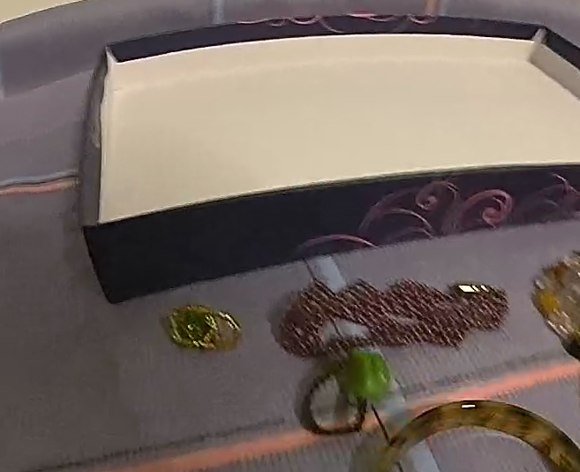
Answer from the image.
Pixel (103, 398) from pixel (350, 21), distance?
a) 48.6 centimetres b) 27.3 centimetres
b
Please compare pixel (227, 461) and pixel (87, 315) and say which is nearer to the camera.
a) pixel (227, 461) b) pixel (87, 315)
a
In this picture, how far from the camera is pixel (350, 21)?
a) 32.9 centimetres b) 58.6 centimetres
a
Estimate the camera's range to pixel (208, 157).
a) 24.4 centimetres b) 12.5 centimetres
a
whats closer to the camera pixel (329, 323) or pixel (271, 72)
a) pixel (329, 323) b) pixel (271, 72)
a
